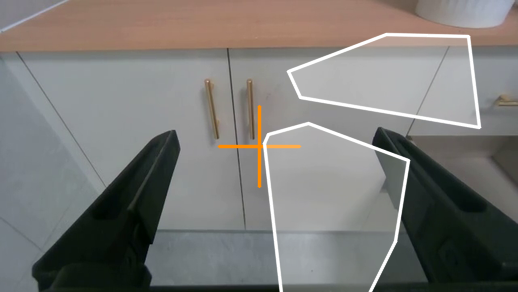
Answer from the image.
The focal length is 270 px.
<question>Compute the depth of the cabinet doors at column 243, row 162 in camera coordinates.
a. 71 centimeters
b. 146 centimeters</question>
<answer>a</answer>
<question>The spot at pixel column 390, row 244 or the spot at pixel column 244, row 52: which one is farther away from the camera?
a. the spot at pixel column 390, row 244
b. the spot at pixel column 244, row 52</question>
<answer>a</answer>
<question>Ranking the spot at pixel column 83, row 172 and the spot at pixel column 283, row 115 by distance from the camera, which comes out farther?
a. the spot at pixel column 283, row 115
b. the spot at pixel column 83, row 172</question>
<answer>b</answer>
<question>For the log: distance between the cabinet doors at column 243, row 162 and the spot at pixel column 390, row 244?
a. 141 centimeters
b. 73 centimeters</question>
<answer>b</answer>
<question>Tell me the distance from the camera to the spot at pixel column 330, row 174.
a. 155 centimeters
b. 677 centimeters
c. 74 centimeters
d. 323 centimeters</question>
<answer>c</answer>
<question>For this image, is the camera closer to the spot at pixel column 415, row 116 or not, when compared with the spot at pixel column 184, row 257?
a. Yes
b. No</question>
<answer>a</answer>
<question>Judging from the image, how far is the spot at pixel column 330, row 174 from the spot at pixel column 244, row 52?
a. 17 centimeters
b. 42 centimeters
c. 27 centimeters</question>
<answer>b</answer>
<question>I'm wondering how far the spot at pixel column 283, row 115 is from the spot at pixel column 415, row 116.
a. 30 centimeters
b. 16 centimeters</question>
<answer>a</answer>
